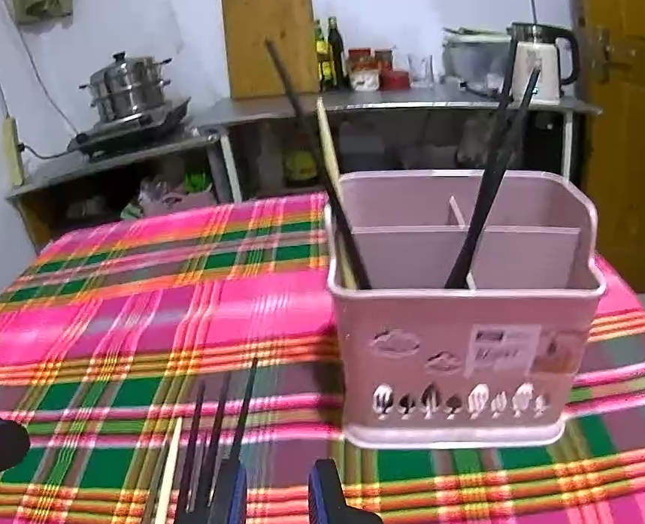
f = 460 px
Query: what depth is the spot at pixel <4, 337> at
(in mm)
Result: approx. 435 mm
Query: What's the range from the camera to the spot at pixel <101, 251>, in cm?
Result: approx. 60.7 cm
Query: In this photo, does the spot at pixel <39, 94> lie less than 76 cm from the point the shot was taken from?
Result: nope
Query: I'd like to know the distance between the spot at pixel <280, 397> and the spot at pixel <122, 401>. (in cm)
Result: approx. 12.9 cm
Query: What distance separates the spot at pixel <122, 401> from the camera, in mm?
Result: approx. 327 mm
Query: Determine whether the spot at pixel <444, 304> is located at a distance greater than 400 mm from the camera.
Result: nope
